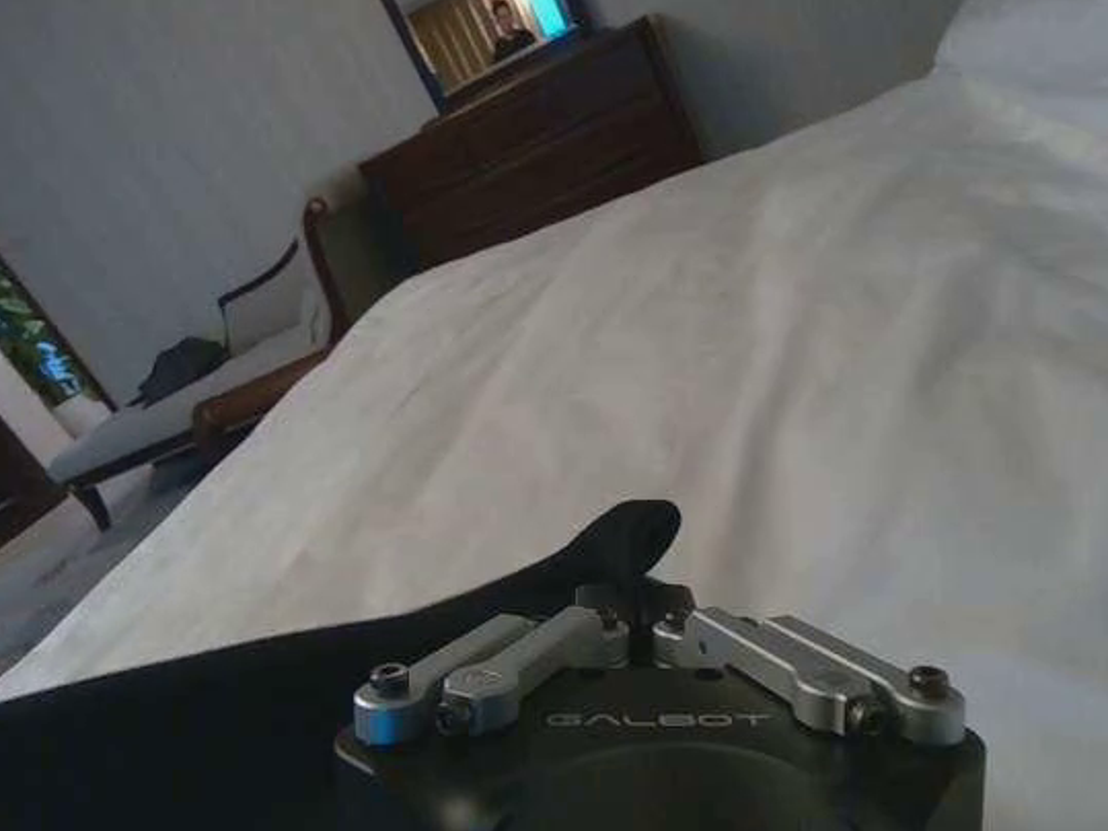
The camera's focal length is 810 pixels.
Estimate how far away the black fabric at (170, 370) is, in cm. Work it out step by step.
Actual span: about 39.1 cm
Opposite edges: (140, 388), (217, 344)
Apparent span = sqrt((217 - 140)^2 + (388 - 344)^2) = 89 px
Depth = focal length * actual span / apparent span = 810 * 39.1 / 89 = 355.9 cm
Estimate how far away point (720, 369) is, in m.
0.574
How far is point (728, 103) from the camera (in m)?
3.112
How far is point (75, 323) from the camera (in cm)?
395.5
